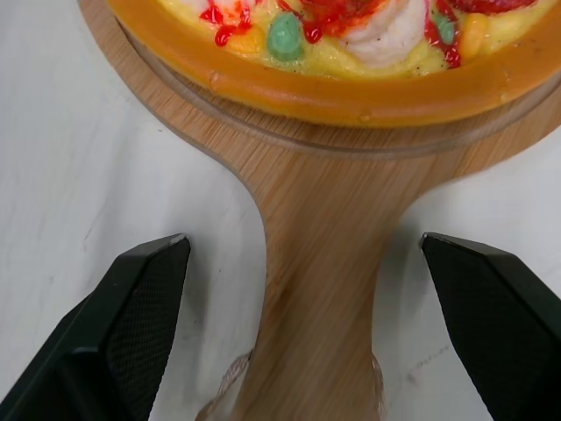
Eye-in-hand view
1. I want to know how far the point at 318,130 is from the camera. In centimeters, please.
9.7cm
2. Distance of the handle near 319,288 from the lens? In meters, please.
0.094m
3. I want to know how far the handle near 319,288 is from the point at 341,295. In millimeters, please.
6mm
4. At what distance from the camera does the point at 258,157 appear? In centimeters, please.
10.0cm
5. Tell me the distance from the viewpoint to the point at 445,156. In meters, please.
0.099m
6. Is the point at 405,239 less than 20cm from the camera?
yep
